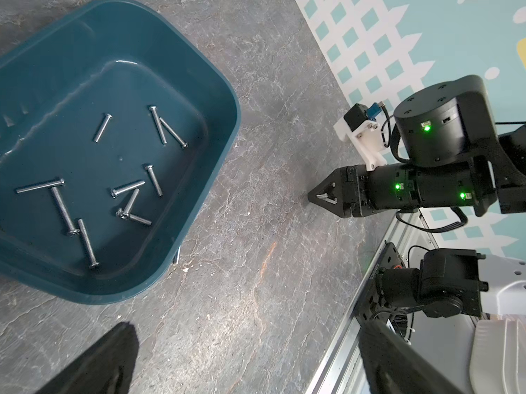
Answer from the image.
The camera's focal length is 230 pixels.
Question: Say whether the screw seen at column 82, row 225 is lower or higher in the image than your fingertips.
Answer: higher

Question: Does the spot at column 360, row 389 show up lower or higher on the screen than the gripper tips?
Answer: lower

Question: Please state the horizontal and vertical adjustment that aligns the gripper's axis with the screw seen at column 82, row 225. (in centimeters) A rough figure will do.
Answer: 14 centimeters left, 2 centimeters down

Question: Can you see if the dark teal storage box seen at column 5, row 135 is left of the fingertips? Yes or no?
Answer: yes

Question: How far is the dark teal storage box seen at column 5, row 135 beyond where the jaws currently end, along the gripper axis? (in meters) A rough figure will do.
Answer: about 0.13 meters

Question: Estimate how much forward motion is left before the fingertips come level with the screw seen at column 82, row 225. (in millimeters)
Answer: about 115 millimeters

